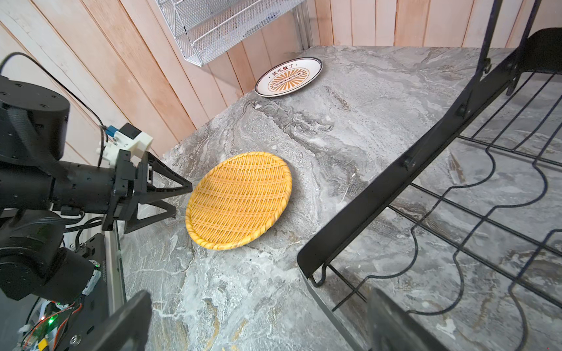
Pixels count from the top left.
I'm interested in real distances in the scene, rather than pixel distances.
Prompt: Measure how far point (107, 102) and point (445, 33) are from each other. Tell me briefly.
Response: roughly 75.9 cm

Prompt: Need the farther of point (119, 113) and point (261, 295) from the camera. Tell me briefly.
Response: Point (119, 113), I'd say.

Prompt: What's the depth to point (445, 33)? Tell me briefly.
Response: About 48.8 cm.

